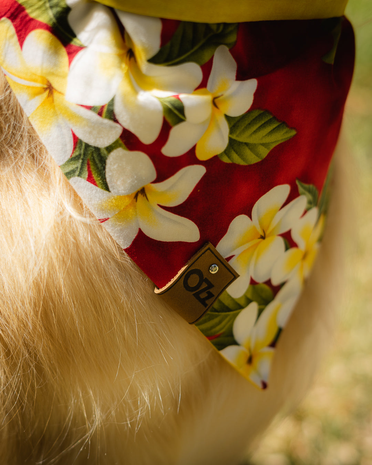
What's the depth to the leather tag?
26.4 cm
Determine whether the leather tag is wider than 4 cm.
no
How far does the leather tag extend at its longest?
3.0 cm
